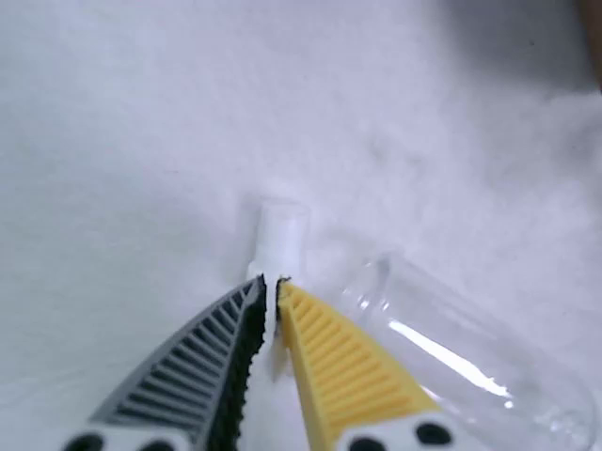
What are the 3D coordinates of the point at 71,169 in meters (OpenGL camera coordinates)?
(-0.086, 0.021, -0.159)

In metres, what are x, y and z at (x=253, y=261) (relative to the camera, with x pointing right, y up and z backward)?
(-0.019, -0.013, -0.161)

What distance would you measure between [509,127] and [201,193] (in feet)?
0.357

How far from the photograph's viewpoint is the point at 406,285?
6.37 inches

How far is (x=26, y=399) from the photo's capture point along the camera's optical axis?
7.78 inches

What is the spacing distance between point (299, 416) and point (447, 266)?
9.3cm

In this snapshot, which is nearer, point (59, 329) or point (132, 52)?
point (132, 52)

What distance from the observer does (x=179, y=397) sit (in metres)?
0.084

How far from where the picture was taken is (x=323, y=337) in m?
0.109

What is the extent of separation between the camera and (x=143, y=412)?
0.081 m

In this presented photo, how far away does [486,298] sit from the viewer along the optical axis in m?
0.161

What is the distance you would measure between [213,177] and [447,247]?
8.9cm

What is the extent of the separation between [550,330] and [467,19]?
0.117 m

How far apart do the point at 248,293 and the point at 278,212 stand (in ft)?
0.126

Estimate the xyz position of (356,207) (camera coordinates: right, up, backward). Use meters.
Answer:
(0.019, 0.007, -0.154)

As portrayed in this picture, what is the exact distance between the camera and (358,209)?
154 millimetres

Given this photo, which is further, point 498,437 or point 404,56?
point 498,437

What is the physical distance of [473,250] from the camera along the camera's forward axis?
0.509 ft

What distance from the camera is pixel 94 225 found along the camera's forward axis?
0.544 feet

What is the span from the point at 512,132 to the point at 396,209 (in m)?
0.045
